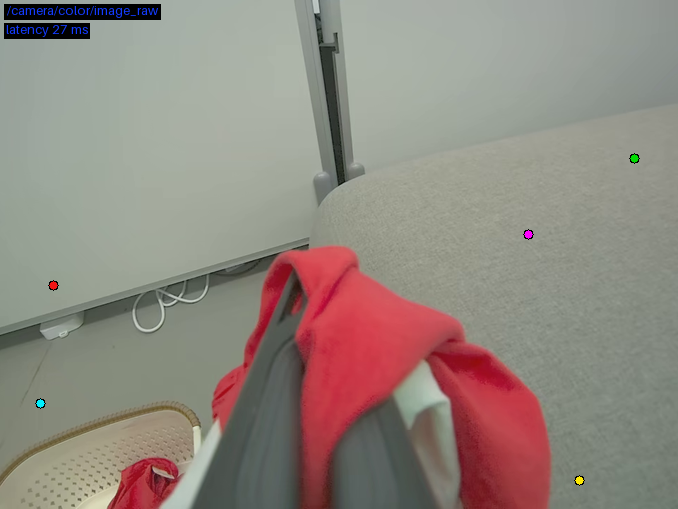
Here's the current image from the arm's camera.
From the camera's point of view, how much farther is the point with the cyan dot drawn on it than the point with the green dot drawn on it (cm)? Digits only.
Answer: 25.8
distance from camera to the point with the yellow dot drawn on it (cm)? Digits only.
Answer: 18.3
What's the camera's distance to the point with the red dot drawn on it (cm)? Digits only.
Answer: 70.8
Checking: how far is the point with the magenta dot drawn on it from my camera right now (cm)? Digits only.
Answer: 31.9
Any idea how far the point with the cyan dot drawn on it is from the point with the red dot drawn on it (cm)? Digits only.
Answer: 24.5
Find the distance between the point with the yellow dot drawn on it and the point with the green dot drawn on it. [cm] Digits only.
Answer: 37.3
